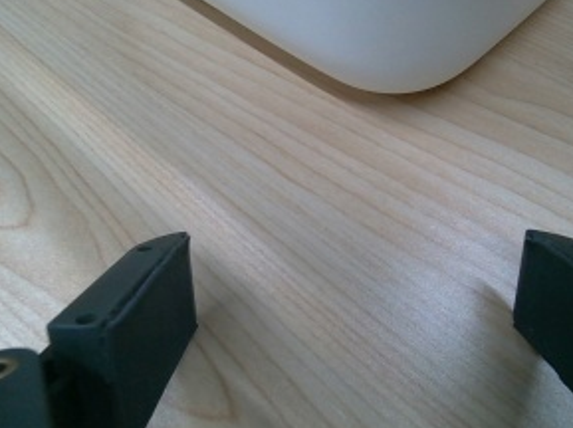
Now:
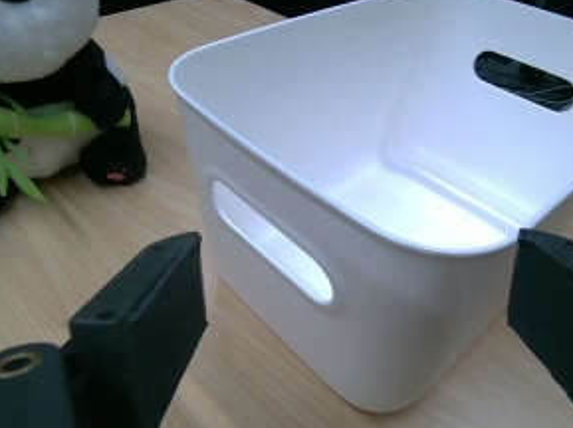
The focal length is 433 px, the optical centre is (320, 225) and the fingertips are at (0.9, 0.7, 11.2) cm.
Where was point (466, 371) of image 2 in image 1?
[537, 41]
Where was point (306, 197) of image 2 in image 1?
out of view
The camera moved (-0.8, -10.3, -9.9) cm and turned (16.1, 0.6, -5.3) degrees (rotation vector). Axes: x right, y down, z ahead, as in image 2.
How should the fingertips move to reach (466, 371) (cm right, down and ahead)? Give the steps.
In image 1: (537, 41)
Lens distortion: small
Corrected for the turn = (537, 41) rotated by (-16.1, -0.6, 5.3) degrees = (527, 191)
Disparity in y = 191 - 371 = -180 px
Pixels from centre = 191 - 225 = -34 px
Depth = (focal length * move down - pixels from centre * move ahead) / disparity = (433 * (-10.3) - (-34) * (-9.9)) / (-180) = (-4459.9 - 336.6) / (-180) = -4796.5 / (-180) = 26.6 cm
Right of the camera = (x - centre x) * depth / focal length = (466 - 320) * 26.6 / 433 = 9.0 cm
Down from the camera = (y - centre y) * depth / focal length = (371 - 225) * 26.6 / 433 = 9.0 cm
Offset = (right, down, depth) - fingertips = (9.0, 9.0, 26.6) - (0.9, 0.7, 11.2) = (8.1, 8.3, 15.4) cm
Between the fingers? no
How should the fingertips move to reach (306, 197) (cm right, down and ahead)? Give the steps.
In image 1: out of view, so can't triangulate
Estimated depth ~ 16.2 cm
Right of the camera = (x - centre x) * depth / focal length = (306 - 320) * 16.2 / 433 = -0.5 cm
Down from the camera = (y - centre y) * depth / focal length = (197 - 225) * 16.2 / 433 = -1.0 cm
Offset = (right, down, depth) - fingertips = (-0.5, -1.0, 16.2) - (0.9, 0.7, 11.2) = (-1.4, -1.7, 5.0) cm
Between the fingers? no
